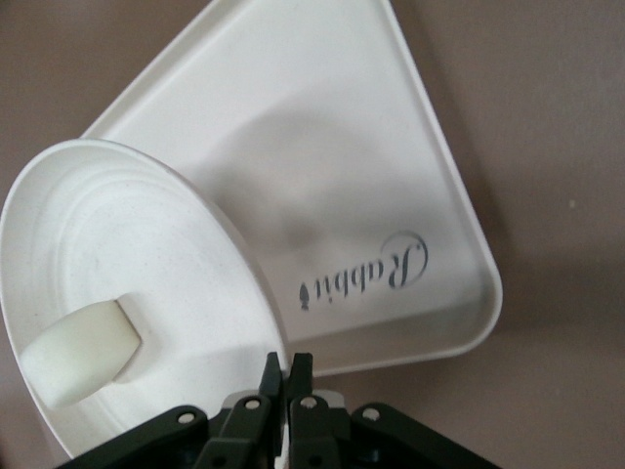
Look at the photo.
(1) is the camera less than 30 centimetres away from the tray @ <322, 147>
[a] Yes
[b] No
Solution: a
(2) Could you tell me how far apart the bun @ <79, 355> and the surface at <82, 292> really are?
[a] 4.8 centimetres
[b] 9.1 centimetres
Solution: a
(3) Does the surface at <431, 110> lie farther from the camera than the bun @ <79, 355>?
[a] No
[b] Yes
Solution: a
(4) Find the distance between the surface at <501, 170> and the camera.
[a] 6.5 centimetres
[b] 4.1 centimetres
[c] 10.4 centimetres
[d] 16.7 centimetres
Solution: d
